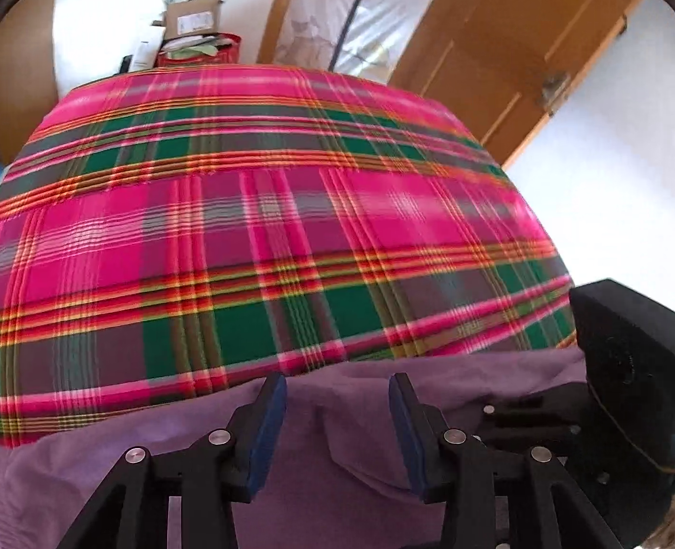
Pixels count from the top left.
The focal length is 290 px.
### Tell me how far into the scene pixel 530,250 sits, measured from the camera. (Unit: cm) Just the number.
34.0

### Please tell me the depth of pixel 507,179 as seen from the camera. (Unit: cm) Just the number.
44.7

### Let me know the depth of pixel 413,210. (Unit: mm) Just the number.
287

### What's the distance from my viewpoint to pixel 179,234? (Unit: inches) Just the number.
7.5

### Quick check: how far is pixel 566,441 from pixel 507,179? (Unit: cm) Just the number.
46.8

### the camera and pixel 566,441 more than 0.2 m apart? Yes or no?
No

